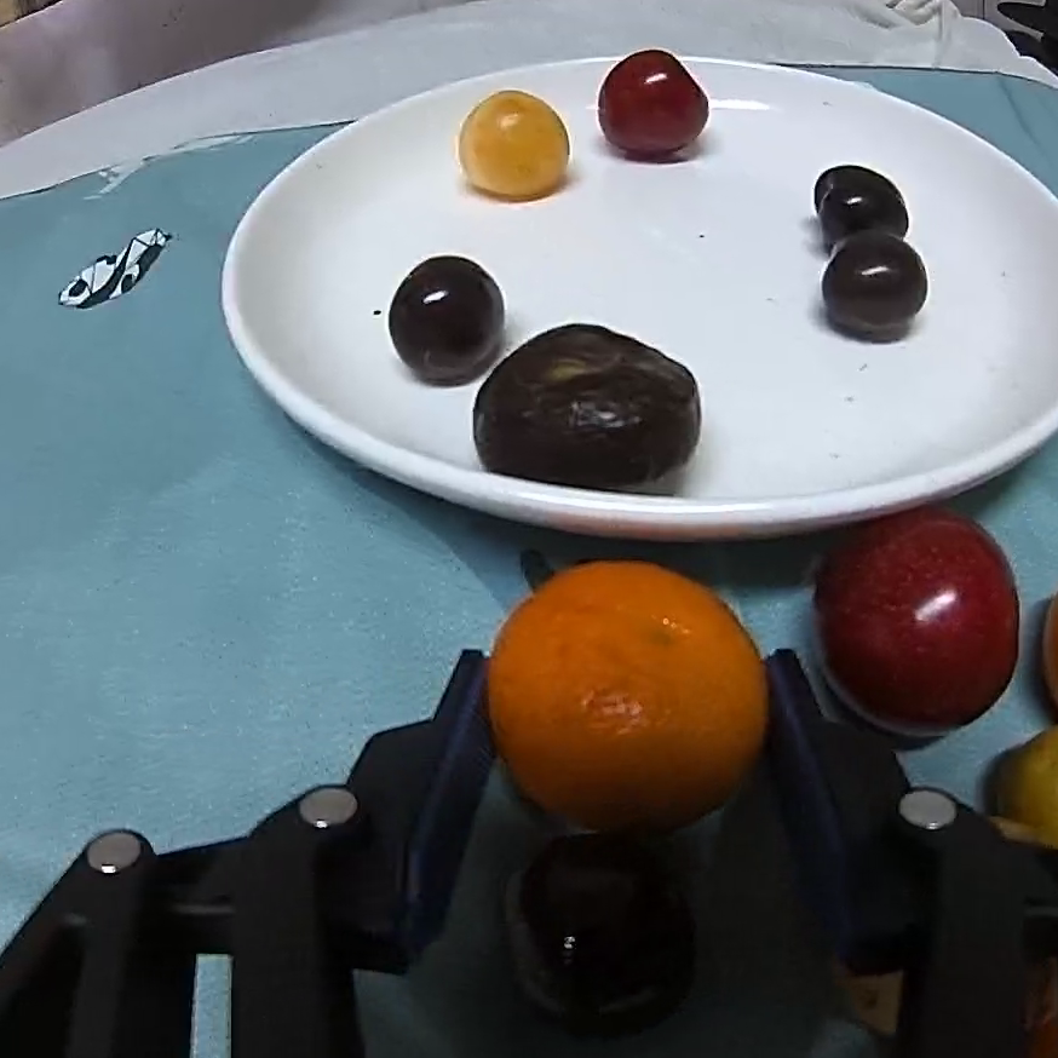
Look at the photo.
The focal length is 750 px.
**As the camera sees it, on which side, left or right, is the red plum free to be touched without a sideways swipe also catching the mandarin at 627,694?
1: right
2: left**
1

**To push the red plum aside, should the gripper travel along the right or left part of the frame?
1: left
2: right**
2

